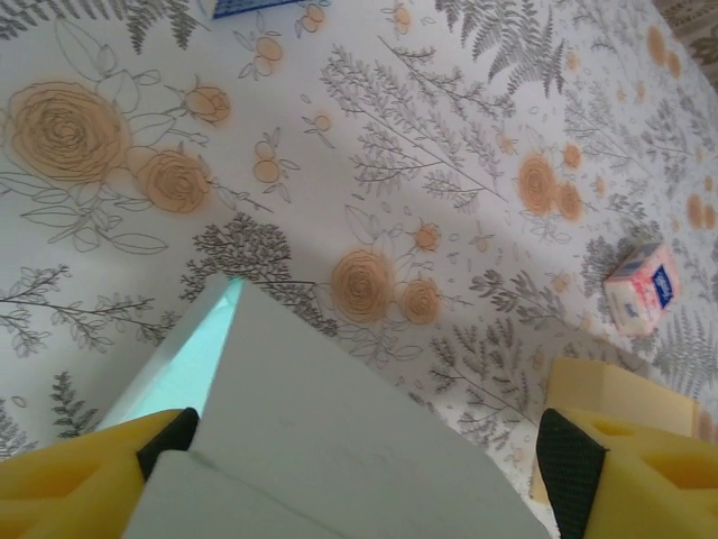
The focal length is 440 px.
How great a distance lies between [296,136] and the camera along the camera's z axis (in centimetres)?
22.1

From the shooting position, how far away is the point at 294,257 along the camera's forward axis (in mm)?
217

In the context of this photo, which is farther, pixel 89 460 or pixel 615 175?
pixel 615 175

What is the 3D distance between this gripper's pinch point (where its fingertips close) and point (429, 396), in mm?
176

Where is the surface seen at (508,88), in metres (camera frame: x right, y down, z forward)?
(0.105, -0.131, 0.314)

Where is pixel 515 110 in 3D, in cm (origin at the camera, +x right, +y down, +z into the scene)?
(11.1, -11.6, 31.7)

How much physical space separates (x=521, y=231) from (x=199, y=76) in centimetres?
23.0

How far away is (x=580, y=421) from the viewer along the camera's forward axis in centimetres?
8.0

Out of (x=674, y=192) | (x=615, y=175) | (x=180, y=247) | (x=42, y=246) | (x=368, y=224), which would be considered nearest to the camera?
(x=42, y=246)

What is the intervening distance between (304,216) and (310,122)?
0.049 meters

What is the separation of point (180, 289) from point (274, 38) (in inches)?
5.16

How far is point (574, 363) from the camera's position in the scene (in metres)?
0.313

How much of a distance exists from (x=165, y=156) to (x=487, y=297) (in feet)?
0.687

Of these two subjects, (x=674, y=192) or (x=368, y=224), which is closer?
(x=368, y=224)

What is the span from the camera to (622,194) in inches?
15.56

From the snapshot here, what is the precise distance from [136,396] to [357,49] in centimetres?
20.7

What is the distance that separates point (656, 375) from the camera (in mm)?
418

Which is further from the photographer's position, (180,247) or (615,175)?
(615,175)

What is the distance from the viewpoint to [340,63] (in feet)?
0.776

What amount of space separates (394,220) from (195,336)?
12.4 cm

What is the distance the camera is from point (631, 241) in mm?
400

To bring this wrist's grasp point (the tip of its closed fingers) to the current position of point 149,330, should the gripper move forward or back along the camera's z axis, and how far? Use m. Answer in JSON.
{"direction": "forward", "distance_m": 0.087}

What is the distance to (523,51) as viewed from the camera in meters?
0.325

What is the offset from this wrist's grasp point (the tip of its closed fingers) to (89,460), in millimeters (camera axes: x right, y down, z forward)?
(-46, -4, -24)

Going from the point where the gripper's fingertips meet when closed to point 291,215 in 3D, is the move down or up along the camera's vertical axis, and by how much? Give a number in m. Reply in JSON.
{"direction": "up", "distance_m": 0.062}

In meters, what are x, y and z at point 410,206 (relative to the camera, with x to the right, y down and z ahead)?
(0.028, -0.038, 0.259)

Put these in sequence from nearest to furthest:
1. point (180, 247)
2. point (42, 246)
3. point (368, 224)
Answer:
point (42, 246)
point (180, 247)
point (368, 224)
